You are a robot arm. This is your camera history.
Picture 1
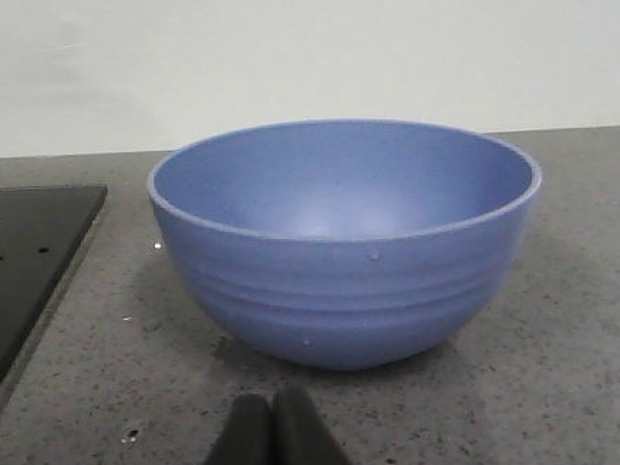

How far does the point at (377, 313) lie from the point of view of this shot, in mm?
221
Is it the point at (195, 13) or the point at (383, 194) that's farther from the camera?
point at (195, 13)
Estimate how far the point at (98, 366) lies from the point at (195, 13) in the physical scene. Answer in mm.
349
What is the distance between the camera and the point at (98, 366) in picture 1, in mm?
280
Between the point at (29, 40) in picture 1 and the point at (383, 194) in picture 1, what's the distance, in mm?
346
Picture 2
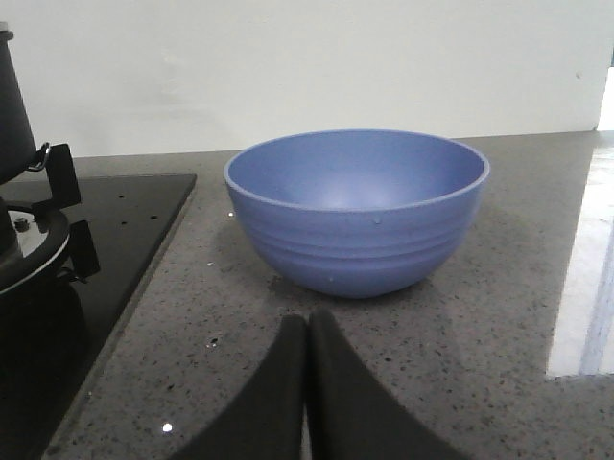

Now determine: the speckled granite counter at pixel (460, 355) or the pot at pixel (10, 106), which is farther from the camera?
pot
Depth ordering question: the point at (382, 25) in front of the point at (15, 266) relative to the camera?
No.
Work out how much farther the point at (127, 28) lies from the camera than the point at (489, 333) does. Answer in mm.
280
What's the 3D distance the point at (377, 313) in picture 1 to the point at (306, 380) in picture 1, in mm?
61
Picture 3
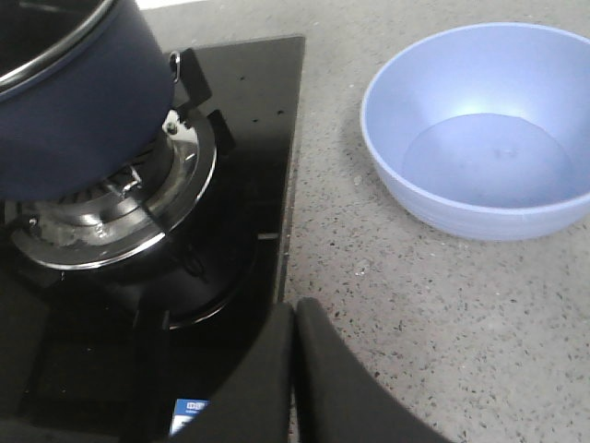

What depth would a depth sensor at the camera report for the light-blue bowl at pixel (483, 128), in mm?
323
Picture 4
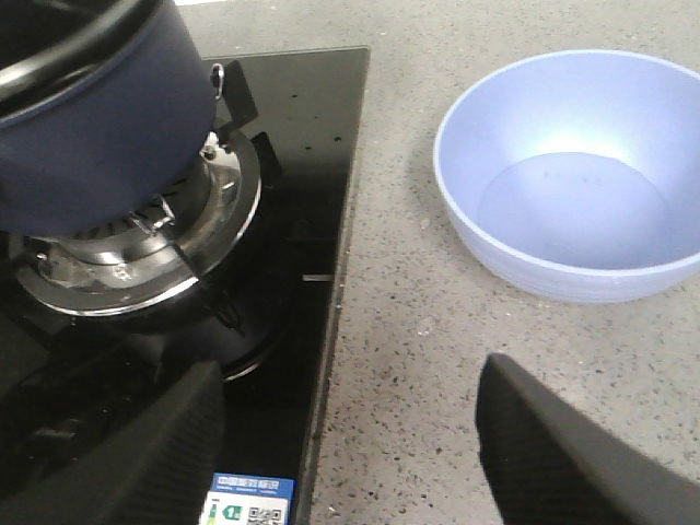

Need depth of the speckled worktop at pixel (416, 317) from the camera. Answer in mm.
304
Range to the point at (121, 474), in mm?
72
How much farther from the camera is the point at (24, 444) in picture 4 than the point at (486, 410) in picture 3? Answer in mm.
60
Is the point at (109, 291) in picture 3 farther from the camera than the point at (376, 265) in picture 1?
Yes.
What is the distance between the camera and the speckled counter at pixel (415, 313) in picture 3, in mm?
268
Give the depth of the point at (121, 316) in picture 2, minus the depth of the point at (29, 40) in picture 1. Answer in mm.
-270
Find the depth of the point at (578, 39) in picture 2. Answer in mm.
567
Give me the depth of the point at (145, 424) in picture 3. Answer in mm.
255
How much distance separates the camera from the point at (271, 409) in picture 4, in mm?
280
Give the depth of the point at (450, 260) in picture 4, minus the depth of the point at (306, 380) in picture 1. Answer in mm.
54
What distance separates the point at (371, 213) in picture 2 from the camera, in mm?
205
